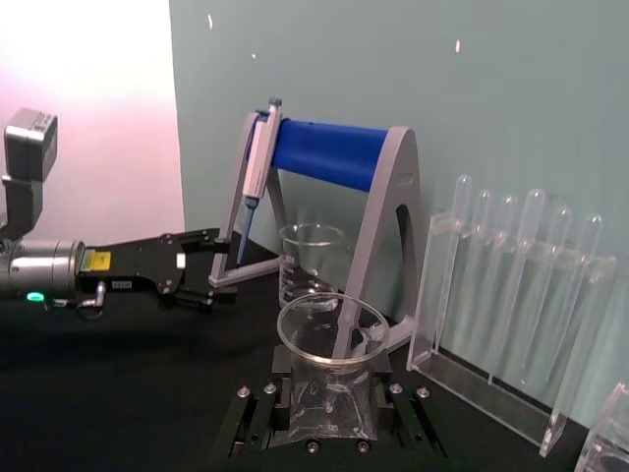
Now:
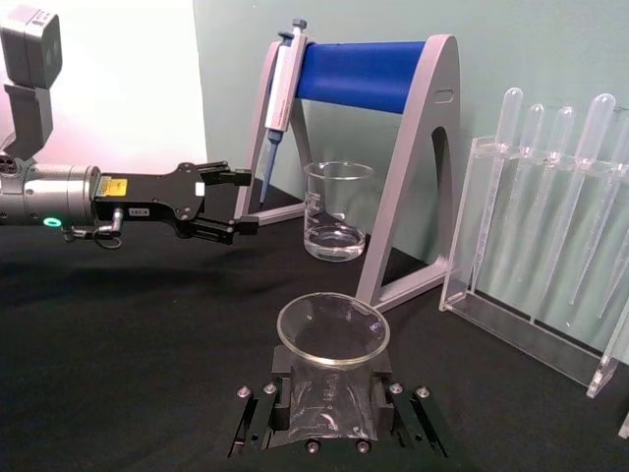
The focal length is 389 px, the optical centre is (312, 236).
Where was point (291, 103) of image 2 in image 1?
[267, 172]
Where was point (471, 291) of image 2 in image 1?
[435, 351]
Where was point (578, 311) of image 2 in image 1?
[530, 370]
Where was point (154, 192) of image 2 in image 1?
[136, 264]
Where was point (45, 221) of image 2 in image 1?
[28, 296]
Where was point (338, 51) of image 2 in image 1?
[310, 130]
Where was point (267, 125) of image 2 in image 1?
[244, 192]
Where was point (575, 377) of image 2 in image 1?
[530, 436]
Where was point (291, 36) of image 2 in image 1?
[267, 114]
